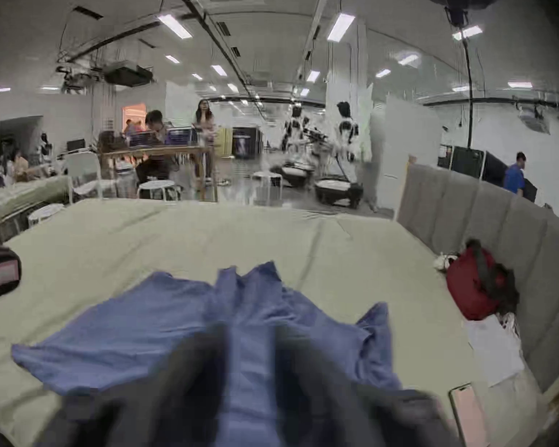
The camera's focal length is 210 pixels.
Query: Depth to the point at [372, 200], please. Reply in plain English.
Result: It's about 3.09 m away.
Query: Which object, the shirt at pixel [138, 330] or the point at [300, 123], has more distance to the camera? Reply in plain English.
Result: Farther: the point at [300, 123]
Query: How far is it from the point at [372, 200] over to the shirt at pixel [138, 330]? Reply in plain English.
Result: 3.36 m
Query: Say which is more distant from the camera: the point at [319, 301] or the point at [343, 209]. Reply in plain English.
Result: Probably the point at [343, 209].
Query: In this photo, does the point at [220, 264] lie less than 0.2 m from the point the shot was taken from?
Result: Nope.
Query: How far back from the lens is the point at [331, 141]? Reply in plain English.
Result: Approximately 2.68 m.
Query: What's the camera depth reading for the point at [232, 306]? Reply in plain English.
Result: Estimated at 0.39 m.
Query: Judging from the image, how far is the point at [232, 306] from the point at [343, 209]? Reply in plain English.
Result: Somewhere around 2.69 m.
